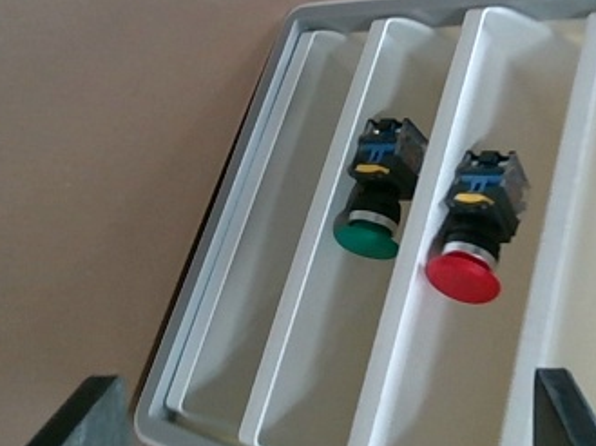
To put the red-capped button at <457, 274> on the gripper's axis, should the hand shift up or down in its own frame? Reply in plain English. In the gripper frame, pointing straight at the red-capped button at <457, 274> requires the gripper to move down.
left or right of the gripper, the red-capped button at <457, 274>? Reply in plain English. In this image, the red-capped button at <457, 274> sits on the gripper's right.
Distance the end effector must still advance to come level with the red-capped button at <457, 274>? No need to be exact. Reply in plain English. The gripper's remaining advance to be level with the red-capped button at <457, 274> is 181 millimetres.
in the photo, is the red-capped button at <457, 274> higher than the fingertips Yes.
